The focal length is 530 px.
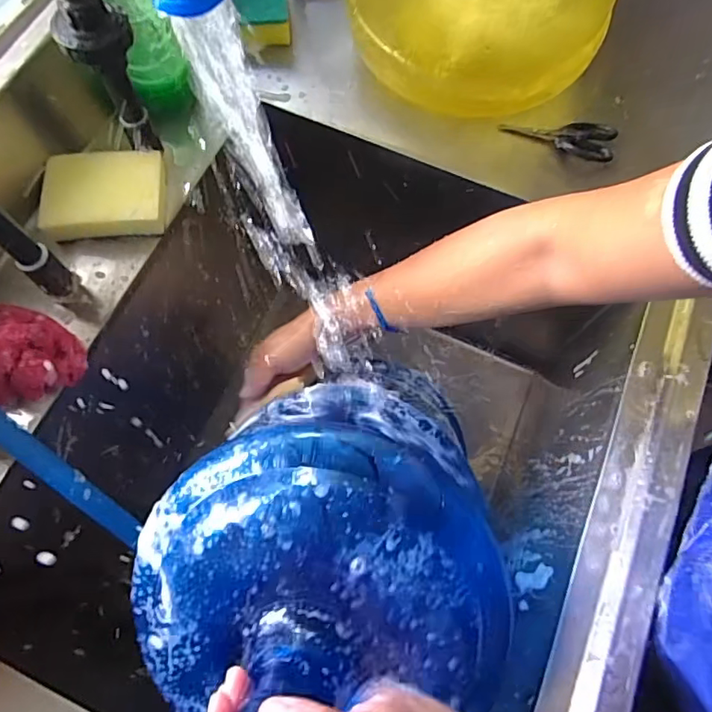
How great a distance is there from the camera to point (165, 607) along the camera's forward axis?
0.325 m

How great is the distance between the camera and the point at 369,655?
0.304m

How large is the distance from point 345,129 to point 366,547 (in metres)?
0.402

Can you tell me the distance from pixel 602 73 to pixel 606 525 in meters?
0.446

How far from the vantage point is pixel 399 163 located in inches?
21.32

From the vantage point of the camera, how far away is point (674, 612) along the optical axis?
34.5cm

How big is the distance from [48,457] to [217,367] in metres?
0.309

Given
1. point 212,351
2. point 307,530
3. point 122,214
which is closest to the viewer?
point 307,530

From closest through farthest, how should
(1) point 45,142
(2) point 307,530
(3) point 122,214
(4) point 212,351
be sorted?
(2) point 307,530
(3) point 122,214
(1) point 45,142
(4) point 212,351

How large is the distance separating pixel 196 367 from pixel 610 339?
471 mm

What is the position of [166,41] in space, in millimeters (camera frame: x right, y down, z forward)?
(-163, -272, 457)

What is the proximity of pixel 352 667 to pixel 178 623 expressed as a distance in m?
0.109

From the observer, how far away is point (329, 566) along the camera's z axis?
1.001ft

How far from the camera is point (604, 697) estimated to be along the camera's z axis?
35.9 centimetres

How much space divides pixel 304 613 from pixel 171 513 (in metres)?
0.110

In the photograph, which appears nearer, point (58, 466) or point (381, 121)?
point (58, 466)

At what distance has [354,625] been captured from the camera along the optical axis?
0.999 ft

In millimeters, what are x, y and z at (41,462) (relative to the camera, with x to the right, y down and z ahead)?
(-246, 83, 413)

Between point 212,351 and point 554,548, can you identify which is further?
point 212,351

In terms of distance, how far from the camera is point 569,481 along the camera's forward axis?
1.518 feet

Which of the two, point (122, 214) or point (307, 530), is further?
point (122, 214)

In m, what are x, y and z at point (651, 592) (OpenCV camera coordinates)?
(0.215, 0.171, 0.384)

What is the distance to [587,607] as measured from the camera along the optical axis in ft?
1.253
